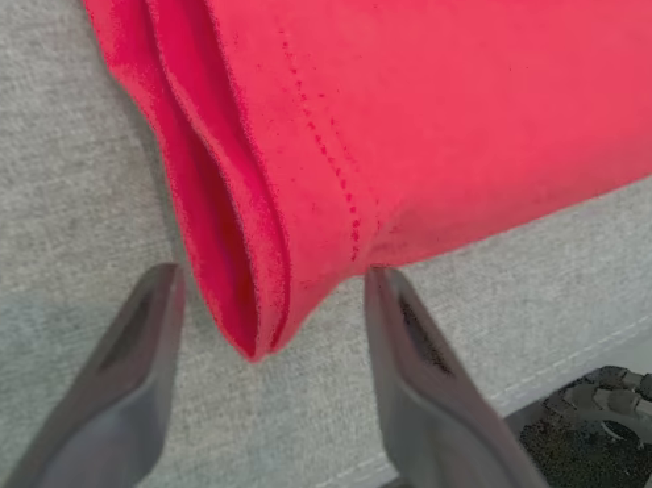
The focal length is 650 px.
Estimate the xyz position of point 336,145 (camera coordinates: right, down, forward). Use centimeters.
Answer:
(0.2, -2.0, 13.1)

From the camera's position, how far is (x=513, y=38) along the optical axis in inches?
6.50

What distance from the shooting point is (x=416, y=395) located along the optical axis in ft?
0.273

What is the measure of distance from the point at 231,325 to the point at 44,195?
0.145 feet

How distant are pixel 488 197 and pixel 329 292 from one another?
4.6 centimetres

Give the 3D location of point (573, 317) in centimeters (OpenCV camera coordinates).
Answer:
(7.1, 2.1, 19.5)

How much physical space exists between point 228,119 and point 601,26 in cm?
11.3

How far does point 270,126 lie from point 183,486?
79mm

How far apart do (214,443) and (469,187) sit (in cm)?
8.1

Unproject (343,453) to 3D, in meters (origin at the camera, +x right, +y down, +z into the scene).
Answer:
(0.004, 0.051, 0.157)

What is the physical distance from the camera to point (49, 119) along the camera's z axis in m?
0.116

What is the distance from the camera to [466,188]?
150mm

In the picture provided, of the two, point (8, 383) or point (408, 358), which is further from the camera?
point (8, 383)

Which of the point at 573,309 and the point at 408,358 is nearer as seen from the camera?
the point at 408,358

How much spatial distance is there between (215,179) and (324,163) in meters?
0.022

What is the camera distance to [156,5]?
12.0cm

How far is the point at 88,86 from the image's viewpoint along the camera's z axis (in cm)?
11.9

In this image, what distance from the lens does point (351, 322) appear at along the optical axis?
0.502 ft

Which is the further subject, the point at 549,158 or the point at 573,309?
the point at 573,309

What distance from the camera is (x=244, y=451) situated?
0.470 ft

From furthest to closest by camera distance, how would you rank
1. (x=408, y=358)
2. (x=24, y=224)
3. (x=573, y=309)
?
1. (x=573, y=309)
2. (x=24, y=224)
3. (x=408, y=358)

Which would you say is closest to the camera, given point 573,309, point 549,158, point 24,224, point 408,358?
point 408,358

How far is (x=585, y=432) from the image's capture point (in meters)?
0.439
